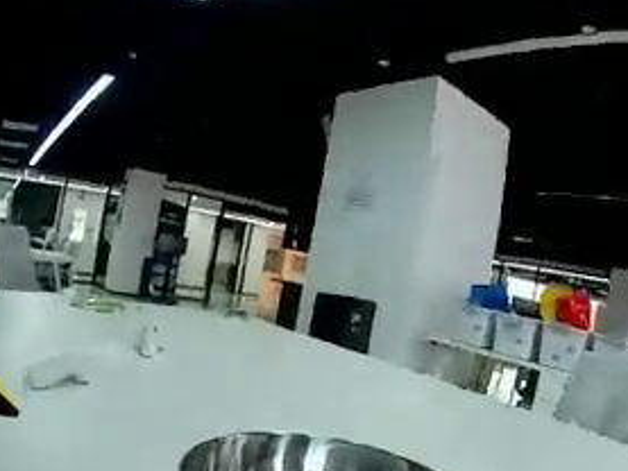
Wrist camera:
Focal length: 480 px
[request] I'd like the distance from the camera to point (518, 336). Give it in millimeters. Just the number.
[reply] 2517
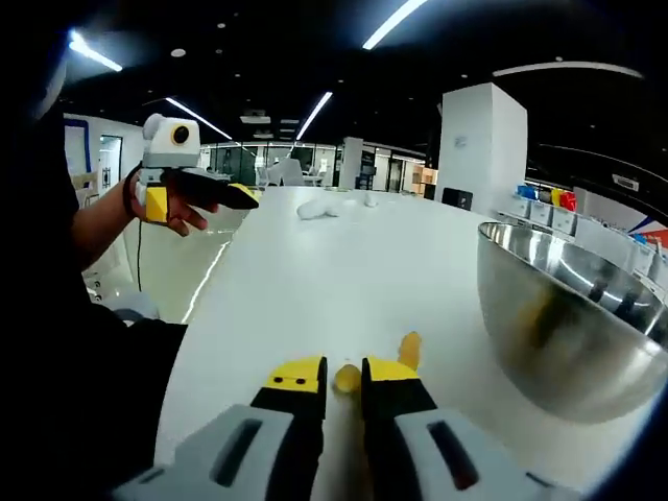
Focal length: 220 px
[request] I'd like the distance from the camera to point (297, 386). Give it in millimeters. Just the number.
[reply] 68
